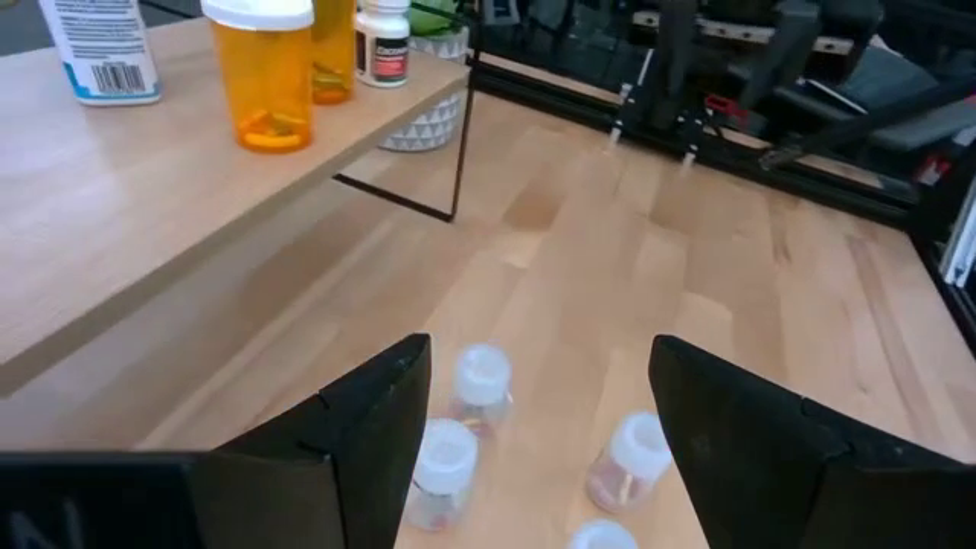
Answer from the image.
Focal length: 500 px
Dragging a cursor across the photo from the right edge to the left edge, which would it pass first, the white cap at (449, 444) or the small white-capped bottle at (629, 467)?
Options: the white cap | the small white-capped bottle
the small white-capped bottle
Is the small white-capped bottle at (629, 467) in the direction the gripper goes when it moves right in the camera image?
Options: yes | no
yes
